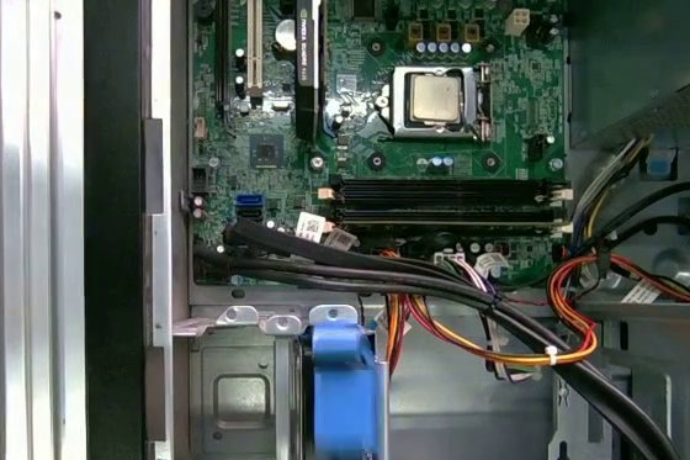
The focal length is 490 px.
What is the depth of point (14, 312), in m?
0.328
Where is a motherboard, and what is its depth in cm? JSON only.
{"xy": [393, 99], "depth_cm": 31.0}
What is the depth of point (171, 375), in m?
0.164
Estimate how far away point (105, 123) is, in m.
0.156
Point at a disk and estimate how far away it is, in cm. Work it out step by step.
Position in the image: (343, 384)
Opposite edges: (342, 320), (347, 454)
Span in the image = √((347 − 342)² + (454 − 320)²) = 134 px
Actual span ≈ 4.6 cm
Depth = focal length × actual span ÷ span in the image = 490 × 4.6 ÷ 134 = 16.8 cm
